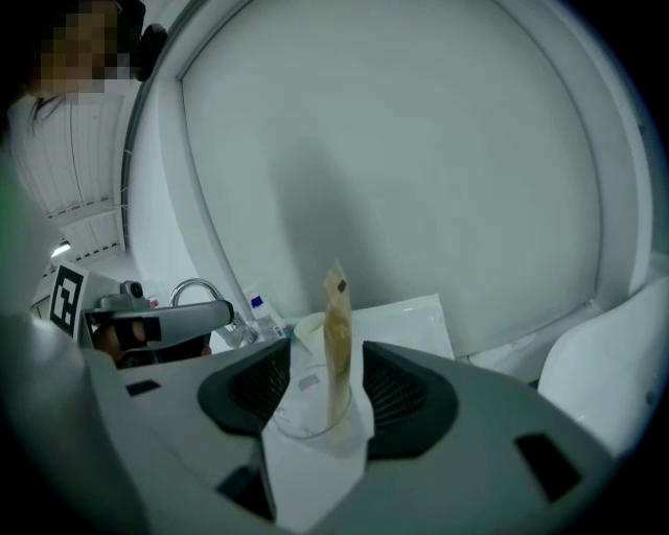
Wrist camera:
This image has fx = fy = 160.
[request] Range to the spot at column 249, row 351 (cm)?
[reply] 6.9
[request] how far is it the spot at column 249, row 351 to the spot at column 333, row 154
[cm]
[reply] 45.3
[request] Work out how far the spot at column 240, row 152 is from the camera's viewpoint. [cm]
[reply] 45.4
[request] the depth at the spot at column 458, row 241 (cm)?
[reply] 33.1
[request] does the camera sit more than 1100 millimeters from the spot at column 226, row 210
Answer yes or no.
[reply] no
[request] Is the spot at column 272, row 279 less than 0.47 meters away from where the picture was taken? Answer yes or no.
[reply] no
